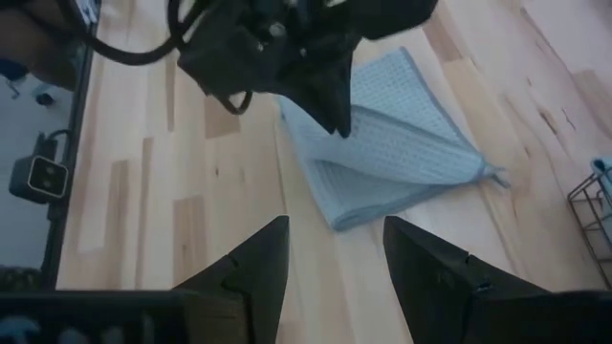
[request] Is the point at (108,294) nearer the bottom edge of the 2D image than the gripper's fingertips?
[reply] Yes.
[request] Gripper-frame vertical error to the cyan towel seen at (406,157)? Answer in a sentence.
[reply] The up/down offset of the cyan towel seen at (406,157) from the tool axis, in the tool frame, is 1.1 inches down.
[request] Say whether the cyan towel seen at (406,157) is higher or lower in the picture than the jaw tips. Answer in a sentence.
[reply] The cyan towel seen at (406,157) is higher in the picture.
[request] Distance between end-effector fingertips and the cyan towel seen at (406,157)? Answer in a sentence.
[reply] From the fingertips, the distance to the cyan towel seen at (406,157) comes to 7.6 inches.
